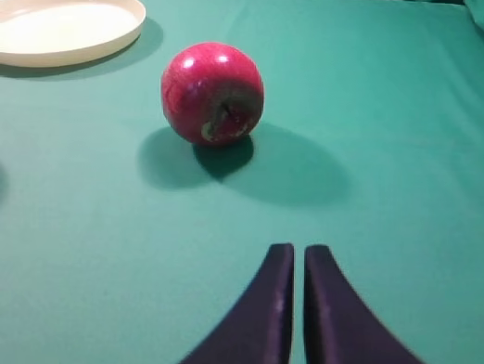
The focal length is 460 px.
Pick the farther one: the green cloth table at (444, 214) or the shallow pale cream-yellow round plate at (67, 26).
The shallow pale cream-yellow round plate
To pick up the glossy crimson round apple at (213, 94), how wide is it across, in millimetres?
76 mm
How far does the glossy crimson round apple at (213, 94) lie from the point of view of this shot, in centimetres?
32.7 cm
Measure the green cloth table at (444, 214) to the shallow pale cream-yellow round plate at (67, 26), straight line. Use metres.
0.463 m
